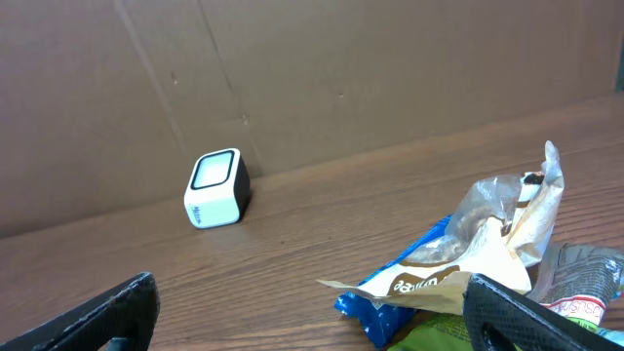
Is it the scanner at (216,187) or the tan packet at (468,255) that's closer to the camera? Answer in a sentence. Answer: The tan packet is the nearer one.
Please work out how wide the scanner at (216,187) is. Roughly is fine. Tell me briefly. Answer: About 12 centimetres across.
How far is the tan packet at (468,255) away from the blue packet at (377,319)? Roughly is fine. Answer in a sentence. Answer: My estimate is 9 centimetres.
